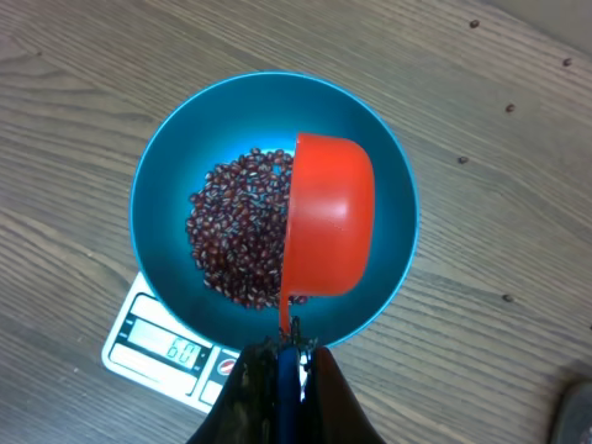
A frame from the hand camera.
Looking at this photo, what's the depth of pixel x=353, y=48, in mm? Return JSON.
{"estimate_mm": 361}
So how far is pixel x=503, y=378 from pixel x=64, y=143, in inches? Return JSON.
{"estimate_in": 16.2}
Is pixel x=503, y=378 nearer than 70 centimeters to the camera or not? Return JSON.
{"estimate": true}
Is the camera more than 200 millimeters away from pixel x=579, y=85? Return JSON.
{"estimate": true}
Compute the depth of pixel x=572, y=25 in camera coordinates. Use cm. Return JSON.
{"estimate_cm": 38.3}
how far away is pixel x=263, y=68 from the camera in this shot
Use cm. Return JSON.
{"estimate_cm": 35.1}
